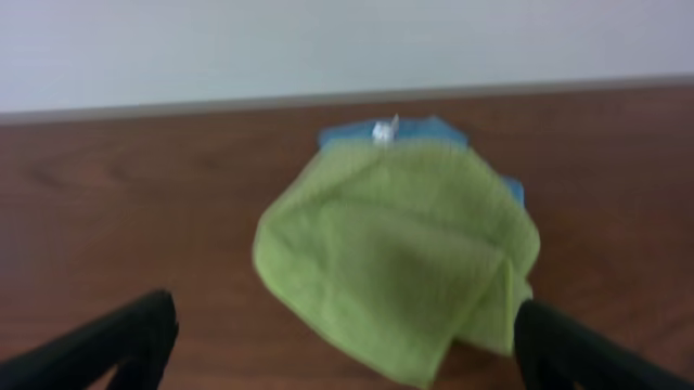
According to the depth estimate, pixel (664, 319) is 11 inches from the camera.
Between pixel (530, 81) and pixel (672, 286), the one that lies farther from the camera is pixel (530, 81).
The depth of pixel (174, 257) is 13 inches.
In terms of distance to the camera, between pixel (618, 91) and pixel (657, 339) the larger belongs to pixel (618, 91).
